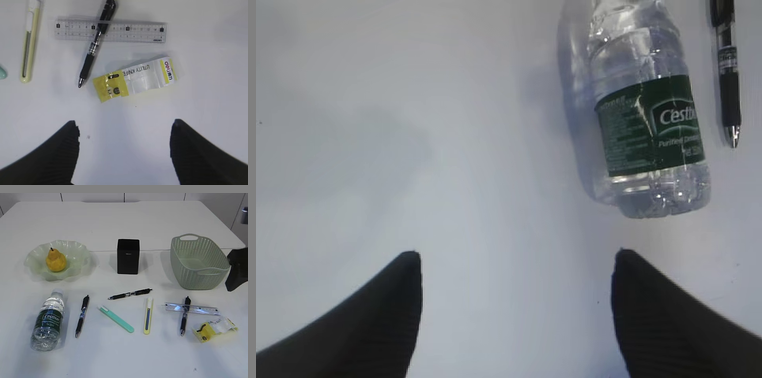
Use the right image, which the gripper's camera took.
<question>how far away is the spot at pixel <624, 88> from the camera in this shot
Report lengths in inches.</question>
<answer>I'd estimate 9.4 inches.</answer>
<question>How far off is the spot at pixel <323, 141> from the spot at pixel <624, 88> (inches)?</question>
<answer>roughly 8.5 inches</answer>
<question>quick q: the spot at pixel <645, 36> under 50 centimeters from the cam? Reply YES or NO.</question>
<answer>YES.</answer>
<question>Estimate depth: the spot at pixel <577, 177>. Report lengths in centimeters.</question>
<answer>The depth is 29.1 centimeters.</answer>
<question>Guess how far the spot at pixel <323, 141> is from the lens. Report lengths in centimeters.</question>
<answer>Around 28.9 centimeters.</answer>
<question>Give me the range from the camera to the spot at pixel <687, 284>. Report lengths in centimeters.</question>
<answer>Approximately 29.3 centimeters.</answer>
